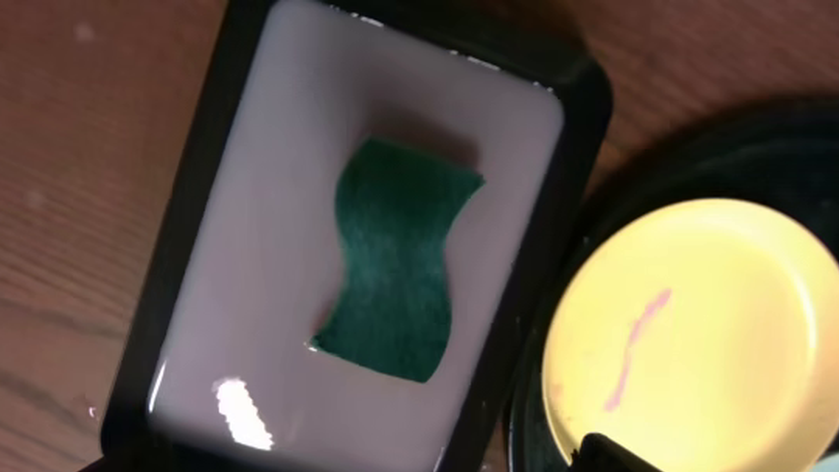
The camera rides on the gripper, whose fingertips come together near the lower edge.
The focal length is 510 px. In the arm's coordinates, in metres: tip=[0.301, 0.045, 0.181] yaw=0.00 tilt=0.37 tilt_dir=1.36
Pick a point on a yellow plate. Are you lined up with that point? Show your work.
Yellow plate: at (701, 351)
Where the gripper would land: (347, 318)
Gap right in the image ≈ 0.210 m
Gap up in the image ≈ -0.024 m
Image right, in the arm's axes = (cos(yaw), sin(yaw)) = (cos(0.00), sin(0.00)) = (1.000, 0.000)
Image up, in the arm's axes = (-sin(yaw), cos(yaw)) = (0.000, 1.000)
Move = gap right × image right + gap up × image up = 0.210 × (1.000, 0.000) + (-0.024) × (0.000, 1.000) = (0.210, -0.024) m
New position = tip + move = (0.301, 0.045) + (0.210, -0.024) = (0.511, 0.021) m
Distance to move = √(0.210² + (-0.024)²) = 0.211 m
Lined up (within 0.02 m)? 0.211 ≥ 0.02, so no
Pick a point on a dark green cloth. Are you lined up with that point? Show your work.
Dark green cloth: at (404, 191)
Where the gripper would land: (347, 318)
Gap right in the image ≈ 0.028 m
Gap up in the image ≈ 0.064 m
Image right, in the arm's axes = (cos(yaw), sin(yaw)) = (cos(0.00), sin(0.00)) = (1.000, 0.000)
Image up, in the arm's axes = (-sin(yaw), cos(yaw)) = (0.000, 1.000)
Move = gap right × image right + gap up × image up = 0.028 × (1.000, 0.000) + 0.064 × (0.000, 1.000) = (0.028, 0.064) m
New position = tip + move = (0.301, 0.045) + (0.028, 0.064) = (0.329, 0.109) m
Distance to move = √(0.028² + 0.064²) = 0.070 m
Lined up (within 0.02 m)? 0.070 ≥ 0.02, so no
